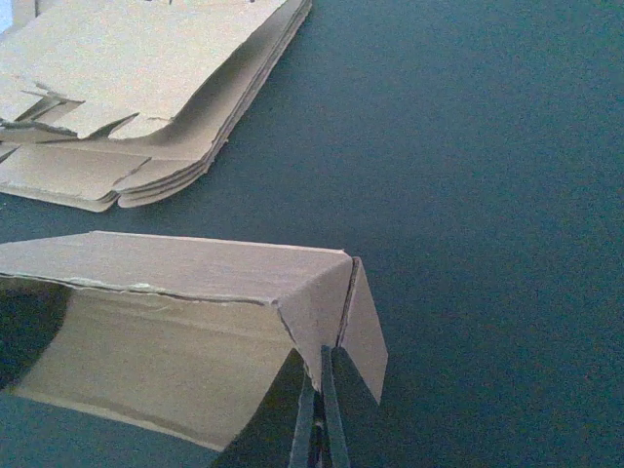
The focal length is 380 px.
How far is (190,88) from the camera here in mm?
316

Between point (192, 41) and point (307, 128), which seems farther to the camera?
point (192, 41)

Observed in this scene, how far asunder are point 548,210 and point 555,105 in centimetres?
9.3

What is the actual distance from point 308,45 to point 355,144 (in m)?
0.16

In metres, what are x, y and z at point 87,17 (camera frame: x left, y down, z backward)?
(0.275, -0.271, -0.469)

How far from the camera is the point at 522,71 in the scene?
0.958 feet

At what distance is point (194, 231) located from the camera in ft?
0.91

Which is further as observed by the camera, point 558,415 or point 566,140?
point 566,140

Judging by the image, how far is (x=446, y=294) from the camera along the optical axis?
206mm

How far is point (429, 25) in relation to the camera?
358 millimetres

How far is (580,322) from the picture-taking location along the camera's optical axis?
182mm

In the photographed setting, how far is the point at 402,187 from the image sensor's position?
0.836ft

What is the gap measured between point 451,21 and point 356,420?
0.39 meters

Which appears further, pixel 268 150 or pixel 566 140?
pixel 268 150

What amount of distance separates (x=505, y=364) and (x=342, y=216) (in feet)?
0.41

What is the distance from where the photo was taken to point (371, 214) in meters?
0.25

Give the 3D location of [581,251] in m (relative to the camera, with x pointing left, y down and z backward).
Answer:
(-0.146, 0.008, -0.202)

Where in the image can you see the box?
(175, 293)
